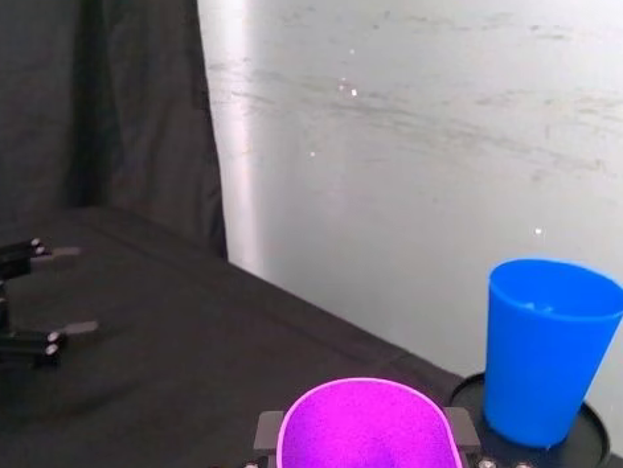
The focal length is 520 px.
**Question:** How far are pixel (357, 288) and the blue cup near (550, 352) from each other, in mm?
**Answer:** It's about 710 millimetres.

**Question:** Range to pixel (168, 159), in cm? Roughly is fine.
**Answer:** The camera is 93 centimetres from pixel (168, 159).

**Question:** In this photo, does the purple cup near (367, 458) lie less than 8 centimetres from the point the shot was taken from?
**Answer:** No.

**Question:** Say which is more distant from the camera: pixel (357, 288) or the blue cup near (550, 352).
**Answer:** Pixel (357, 288), by depth.

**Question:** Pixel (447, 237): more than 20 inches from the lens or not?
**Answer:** Yes.

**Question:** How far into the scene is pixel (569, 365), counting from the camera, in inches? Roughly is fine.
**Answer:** Close to 9 inches.

